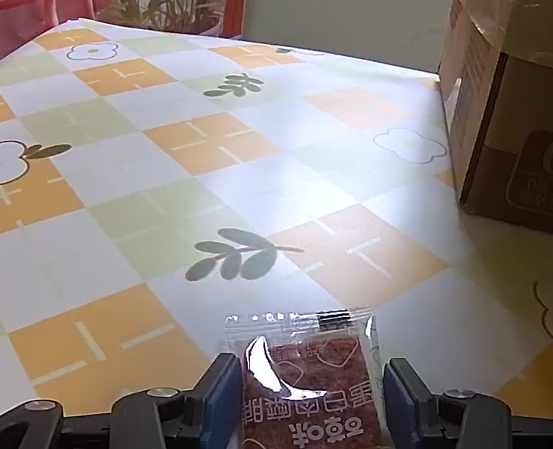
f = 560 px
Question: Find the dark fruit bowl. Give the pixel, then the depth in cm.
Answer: I can't see the dark fruit bowl here.

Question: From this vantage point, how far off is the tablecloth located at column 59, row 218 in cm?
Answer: It's roughly 19.9 cm from the lens.

